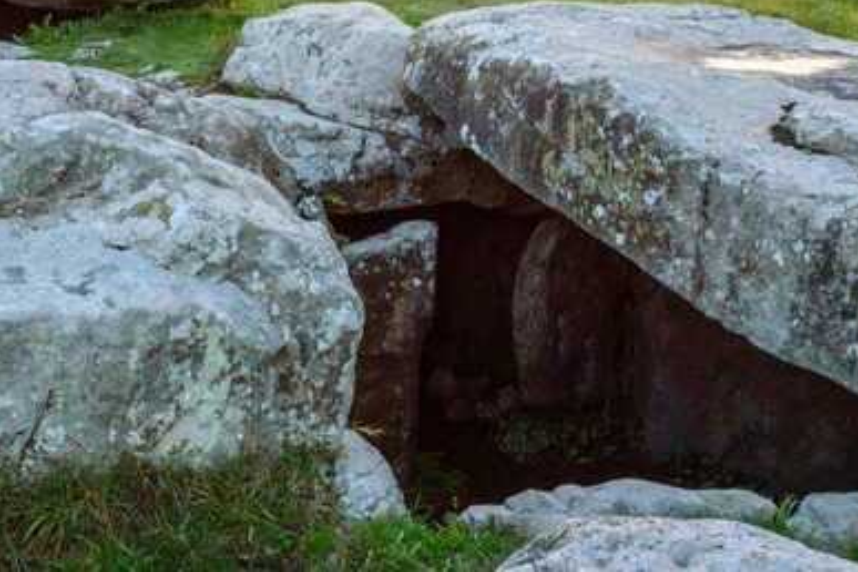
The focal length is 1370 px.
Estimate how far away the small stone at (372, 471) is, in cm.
557.4
